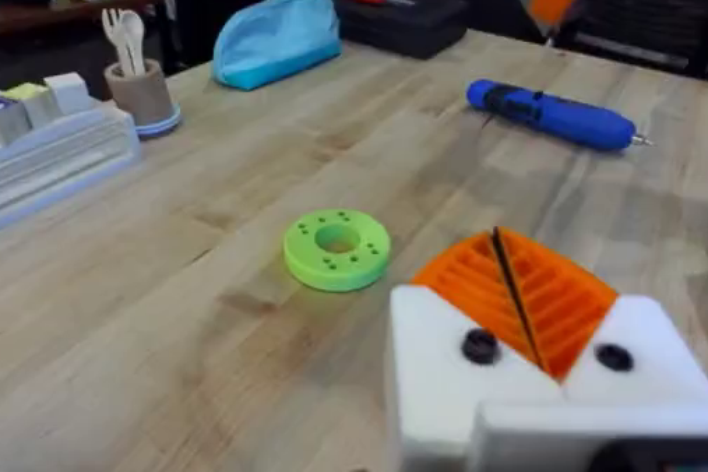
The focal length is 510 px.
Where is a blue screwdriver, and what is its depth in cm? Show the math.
Position in the image: (553, 113)
Edge pixels: (466, 90), (649, 143)
Size in the image = √((649 − 466)² + (143 − 90)²) = 191 px
True size ≈ 23.0 cm
Distance from the camera = focal length × true size / size in the image = 510 × 23.0 / 191 = 61.4 cm
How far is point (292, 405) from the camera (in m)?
0.319
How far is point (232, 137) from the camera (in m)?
0.585
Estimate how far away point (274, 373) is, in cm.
33.7
